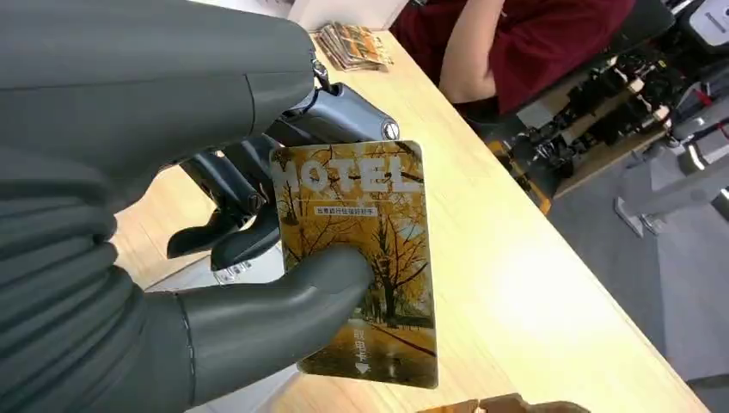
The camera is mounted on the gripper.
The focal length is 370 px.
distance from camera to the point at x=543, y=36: 24.1 in.
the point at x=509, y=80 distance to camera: 26.0 in.
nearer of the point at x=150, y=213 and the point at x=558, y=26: The point at x=150, y=213.
